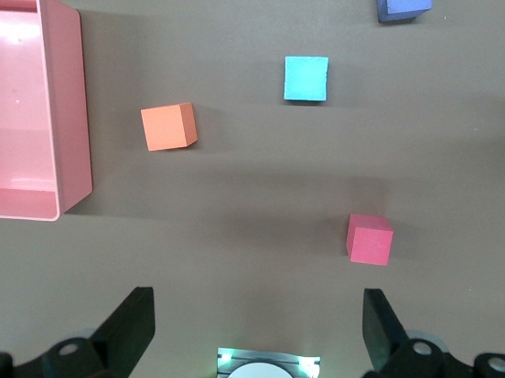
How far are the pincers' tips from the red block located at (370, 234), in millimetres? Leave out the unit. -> 412
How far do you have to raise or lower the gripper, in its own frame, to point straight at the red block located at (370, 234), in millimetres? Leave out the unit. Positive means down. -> 81
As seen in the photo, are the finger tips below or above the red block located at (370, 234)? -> below
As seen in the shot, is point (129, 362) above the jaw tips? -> no
